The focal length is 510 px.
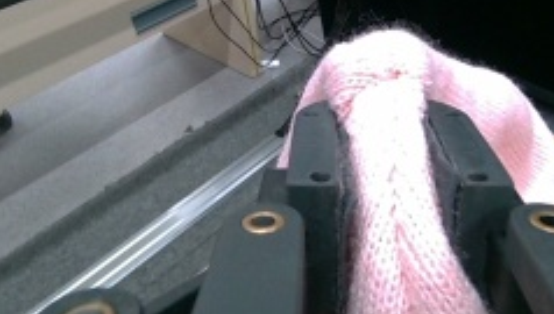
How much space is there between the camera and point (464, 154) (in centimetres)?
8.2

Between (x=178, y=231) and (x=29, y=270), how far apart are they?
13.95 inches

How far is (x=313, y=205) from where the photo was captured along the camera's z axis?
0.078 metres

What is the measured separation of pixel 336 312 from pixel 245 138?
1.478 m

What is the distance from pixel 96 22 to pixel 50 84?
0.196 meters

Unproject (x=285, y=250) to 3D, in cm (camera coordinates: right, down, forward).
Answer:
(0.1, 1.2, 6.6)

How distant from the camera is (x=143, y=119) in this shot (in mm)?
1674

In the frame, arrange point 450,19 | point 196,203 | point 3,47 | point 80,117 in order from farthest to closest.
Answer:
point 80,117 > point 450,19 > point 196,203 > point 3,47

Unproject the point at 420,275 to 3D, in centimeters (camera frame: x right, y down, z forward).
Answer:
(2.2, 1.8, 7.8)

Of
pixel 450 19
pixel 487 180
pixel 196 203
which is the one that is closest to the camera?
pixel 487 180

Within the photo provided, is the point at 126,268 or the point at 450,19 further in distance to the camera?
the point at 450,19

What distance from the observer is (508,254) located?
0.231 feet

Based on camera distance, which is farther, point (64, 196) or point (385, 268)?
point (64, 196)

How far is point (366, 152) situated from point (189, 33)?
75.17 inches

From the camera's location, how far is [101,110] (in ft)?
5.694

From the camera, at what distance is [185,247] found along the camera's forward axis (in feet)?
4.238

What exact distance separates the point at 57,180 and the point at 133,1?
56.0cm

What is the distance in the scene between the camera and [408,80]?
0.100 meters

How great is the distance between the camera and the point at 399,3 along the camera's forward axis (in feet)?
5.240

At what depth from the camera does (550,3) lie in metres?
1.212

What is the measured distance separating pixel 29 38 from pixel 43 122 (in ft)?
1.840

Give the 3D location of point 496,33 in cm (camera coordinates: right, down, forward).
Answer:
(64.5, -36.0, 139.9)
